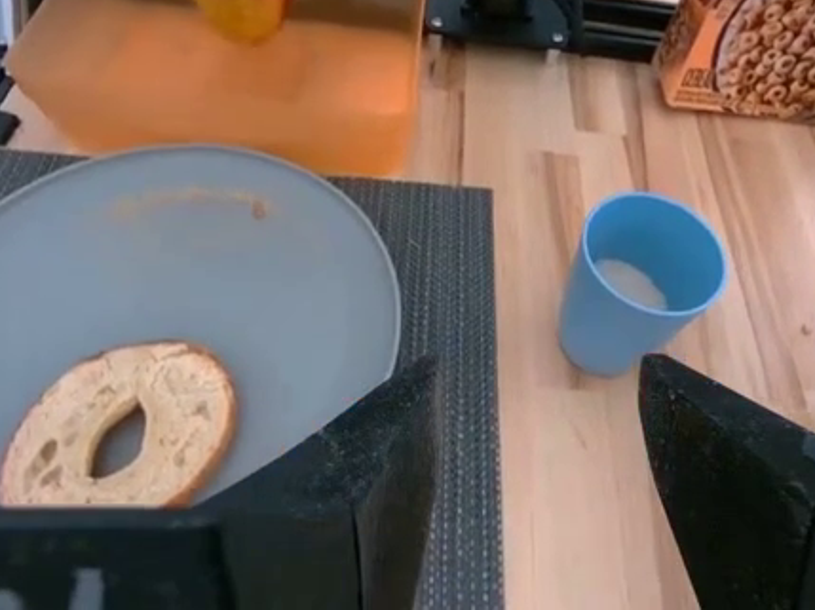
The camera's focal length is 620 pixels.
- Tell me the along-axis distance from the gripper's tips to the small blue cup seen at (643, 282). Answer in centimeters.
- ~26.0 cm.
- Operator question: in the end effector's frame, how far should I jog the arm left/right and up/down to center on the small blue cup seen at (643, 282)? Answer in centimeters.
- 8.5 cm right, then 8.4 cm down.
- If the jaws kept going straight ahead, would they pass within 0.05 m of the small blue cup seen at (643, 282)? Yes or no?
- No.
